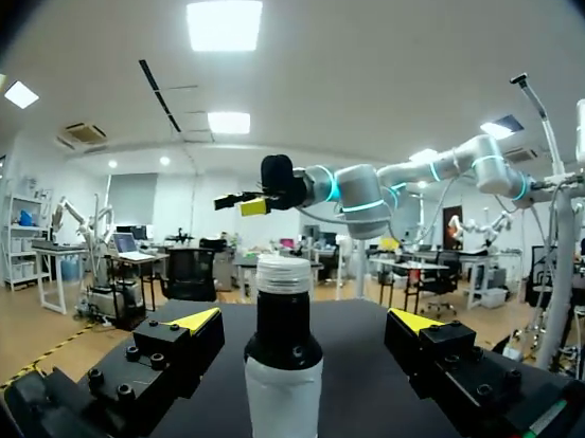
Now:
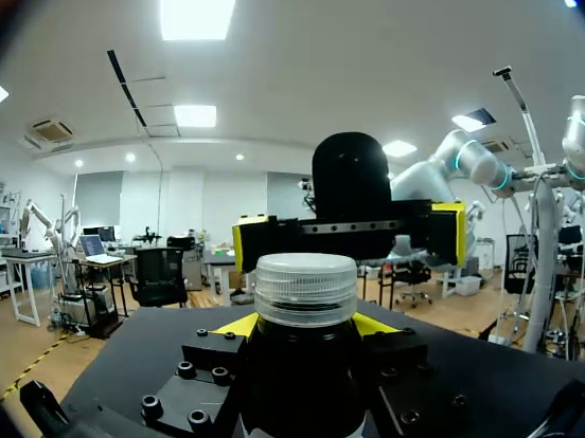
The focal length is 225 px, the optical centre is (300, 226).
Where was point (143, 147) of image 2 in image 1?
[177, 151]
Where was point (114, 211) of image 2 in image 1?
[148, 211]
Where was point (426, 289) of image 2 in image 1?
[452, 300]
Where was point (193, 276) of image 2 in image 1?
[223, 277]
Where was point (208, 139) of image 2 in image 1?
[242, 145]
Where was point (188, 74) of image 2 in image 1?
[220, 83]
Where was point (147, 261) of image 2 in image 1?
[179, 260]
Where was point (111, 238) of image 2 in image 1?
[143, 237]
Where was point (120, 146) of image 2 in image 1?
[154, 150]
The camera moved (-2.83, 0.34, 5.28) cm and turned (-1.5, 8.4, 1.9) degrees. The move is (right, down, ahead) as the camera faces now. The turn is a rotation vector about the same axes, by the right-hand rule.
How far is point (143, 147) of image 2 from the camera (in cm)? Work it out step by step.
In image 1: (177, 151)
Lens distortion: too large to triangulate
Depth ≈ 220.2 cm
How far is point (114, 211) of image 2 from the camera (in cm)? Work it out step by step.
In image 1: (148, 211)
Lens distortion: too large to triangulate
Depth ≈ 259.6 cm
